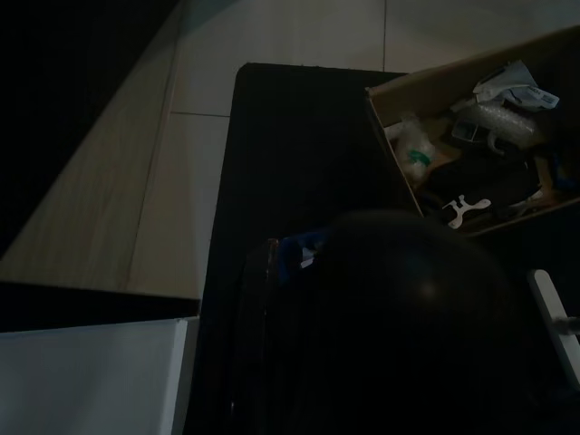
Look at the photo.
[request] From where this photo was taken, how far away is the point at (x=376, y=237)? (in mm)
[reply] Around 102 mm.
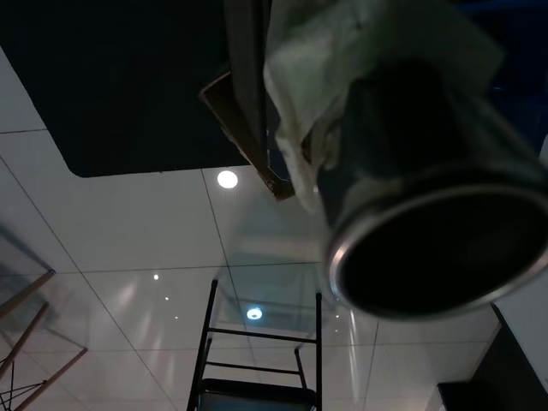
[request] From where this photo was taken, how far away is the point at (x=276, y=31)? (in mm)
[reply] Around 90 mm.
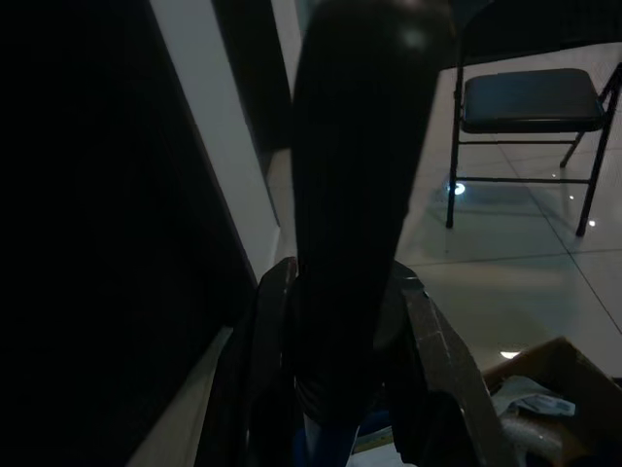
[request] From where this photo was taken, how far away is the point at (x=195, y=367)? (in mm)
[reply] Around 994 mm.
